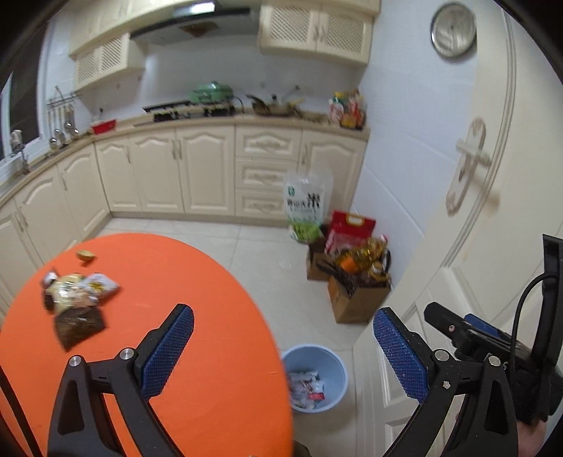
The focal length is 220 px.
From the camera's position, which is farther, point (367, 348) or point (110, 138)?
point (110, 138)

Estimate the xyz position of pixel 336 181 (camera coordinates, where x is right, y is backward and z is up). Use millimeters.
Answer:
(376, -1513, 459)

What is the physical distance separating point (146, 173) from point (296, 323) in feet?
4.989

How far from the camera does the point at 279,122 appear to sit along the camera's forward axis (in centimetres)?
126.7

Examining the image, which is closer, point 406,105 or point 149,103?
point 406,105

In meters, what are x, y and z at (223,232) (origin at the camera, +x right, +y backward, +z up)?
(-0.438, -1.599, 0.101)

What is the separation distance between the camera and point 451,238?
44.6 cm

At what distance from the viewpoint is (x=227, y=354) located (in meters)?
0.214

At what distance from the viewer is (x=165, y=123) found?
1.221m

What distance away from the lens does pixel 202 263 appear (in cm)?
32.1

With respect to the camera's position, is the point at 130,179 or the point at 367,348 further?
the point at 130,179

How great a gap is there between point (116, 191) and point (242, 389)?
79.86 inches

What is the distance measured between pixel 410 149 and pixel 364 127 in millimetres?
666

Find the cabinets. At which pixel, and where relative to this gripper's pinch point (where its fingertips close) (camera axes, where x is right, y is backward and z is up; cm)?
(182, 173), offset (-73.8, -133.0, 57.1)

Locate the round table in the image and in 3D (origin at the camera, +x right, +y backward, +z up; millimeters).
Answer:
[197,280], at (-120, -294, -48)

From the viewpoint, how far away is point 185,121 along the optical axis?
1228mm

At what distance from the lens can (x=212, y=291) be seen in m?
0.281

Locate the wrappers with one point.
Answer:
(75,298)

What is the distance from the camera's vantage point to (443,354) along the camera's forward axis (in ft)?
0.231

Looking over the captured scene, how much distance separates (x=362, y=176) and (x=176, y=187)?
4.454ft
